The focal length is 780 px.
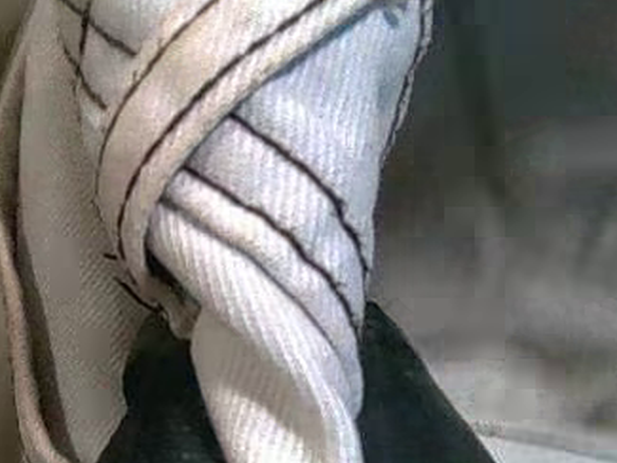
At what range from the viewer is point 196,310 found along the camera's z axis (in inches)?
2.55

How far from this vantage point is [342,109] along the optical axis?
0.214ft

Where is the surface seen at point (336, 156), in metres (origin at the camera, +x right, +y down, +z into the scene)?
(0.002, -0.006, 0.064)

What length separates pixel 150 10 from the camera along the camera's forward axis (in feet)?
0.216

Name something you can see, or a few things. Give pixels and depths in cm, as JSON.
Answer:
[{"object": "twisted waistband", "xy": [259, 289], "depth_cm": 5.9}]

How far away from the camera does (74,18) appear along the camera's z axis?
0.233ft

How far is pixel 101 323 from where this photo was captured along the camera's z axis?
9.8 centimetres

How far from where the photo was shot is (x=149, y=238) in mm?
64

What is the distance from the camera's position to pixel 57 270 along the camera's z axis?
10.1 centimetres

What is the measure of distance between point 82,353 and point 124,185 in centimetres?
4.3

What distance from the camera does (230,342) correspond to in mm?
60

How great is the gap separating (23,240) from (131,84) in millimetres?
54

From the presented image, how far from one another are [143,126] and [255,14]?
13 millimetres

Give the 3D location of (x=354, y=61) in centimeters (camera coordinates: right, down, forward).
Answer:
(0.4, -1.4, 6.7)
